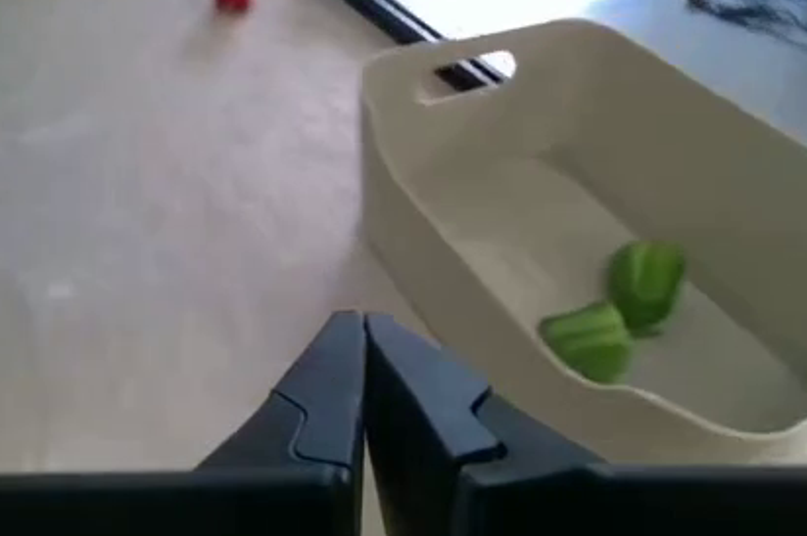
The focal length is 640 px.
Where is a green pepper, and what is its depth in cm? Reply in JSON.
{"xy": [645, 267], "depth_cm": 26.2}
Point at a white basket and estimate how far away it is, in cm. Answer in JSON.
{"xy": [567, 161], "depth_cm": 33.8}
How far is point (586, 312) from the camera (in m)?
0.24
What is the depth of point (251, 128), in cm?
36.8
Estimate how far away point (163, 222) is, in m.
0.31
